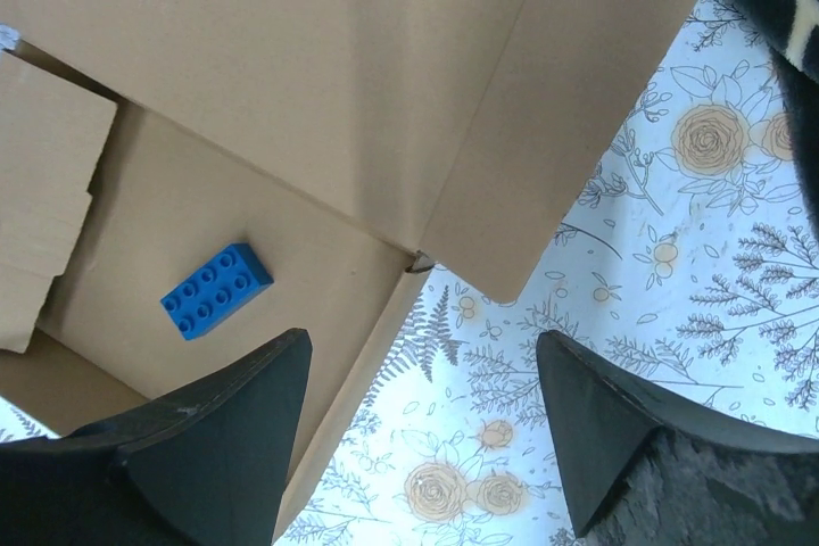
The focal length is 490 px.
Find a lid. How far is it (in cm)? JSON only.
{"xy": [432, 110], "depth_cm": 20.3}
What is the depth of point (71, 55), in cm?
25.3
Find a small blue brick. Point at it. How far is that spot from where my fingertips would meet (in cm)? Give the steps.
Where the fingertips would meet: pixel (422, 339), depth ≈ 14.9 cm
Small blue brick: pixel (231, 278), depth ≈ 30.4 cm
Ahead = object depth - fingertip depth = 30.4 - 14.9 = 15.5 cm
Right of the fingertips ≈ -11.9 cm
Down from the fingertips ≈ -1.9 cm
Total distance = sqrt(ahead^2 + right^2 + down^2) = sqrt(15.5^2 + (-11.9)^2 + (-1.9)^2) = 19.6 cm
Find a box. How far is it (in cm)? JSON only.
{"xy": [369, 135], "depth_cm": 21.7}
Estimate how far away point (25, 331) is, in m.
0.32
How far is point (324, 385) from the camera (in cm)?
32.1
